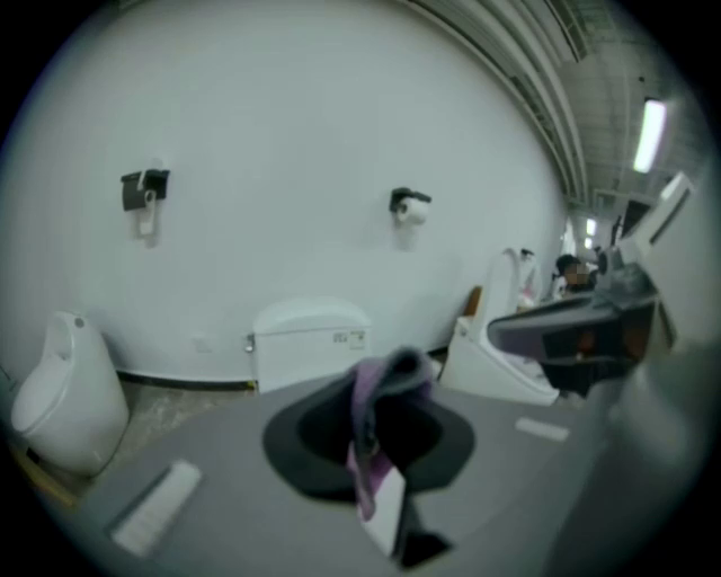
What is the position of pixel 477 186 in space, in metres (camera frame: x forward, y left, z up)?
(0.871, -0.748, 0.667)

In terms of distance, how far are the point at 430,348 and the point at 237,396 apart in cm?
136.3

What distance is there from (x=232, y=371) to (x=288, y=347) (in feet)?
1.933

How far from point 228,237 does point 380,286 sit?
0.712m

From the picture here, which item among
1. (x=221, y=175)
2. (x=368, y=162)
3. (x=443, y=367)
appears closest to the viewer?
(x=221, y=175)

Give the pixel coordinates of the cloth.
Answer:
[364,406]

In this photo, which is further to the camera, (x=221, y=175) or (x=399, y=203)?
(x=399, y=203)

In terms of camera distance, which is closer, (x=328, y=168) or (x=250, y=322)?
(x=328, y=168)

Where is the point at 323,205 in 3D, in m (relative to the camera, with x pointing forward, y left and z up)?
(0.625, 0.149, 0.333)

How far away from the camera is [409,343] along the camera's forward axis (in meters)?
1.119

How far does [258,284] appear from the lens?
637mm

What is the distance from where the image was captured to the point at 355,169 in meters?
0.612

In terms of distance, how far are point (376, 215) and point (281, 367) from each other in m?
0.699

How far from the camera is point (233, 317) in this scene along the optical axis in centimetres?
63.8

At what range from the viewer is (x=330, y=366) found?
52.2cm

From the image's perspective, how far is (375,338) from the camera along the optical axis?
0.984 m

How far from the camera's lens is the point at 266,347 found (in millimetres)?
431

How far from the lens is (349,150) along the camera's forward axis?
0.572 metres
